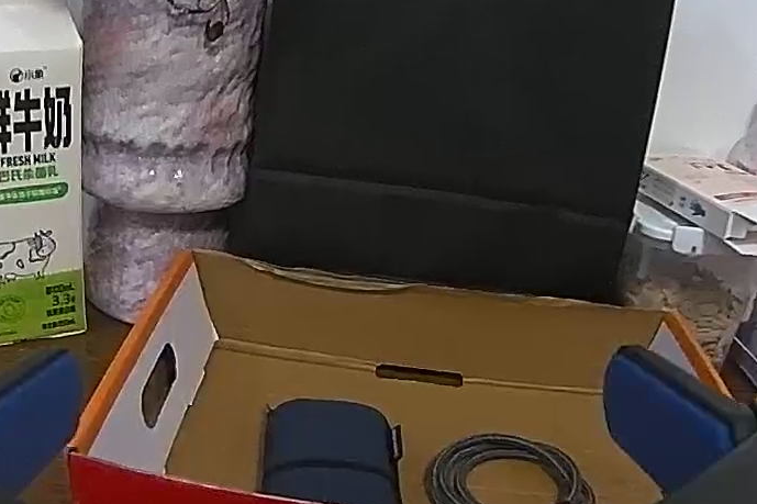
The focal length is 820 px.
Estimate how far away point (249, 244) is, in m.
0.540
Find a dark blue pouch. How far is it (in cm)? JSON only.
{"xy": [332, 437], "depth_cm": 41.9}
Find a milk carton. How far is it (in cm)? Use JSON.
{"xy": [18, 167], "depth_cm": 47.6}
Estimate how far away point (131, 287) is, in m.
0.549
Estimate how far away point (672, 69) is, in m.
0.616
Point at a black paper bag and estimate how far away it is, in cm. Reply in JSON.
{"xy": [456, 80], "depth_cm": 51.0}
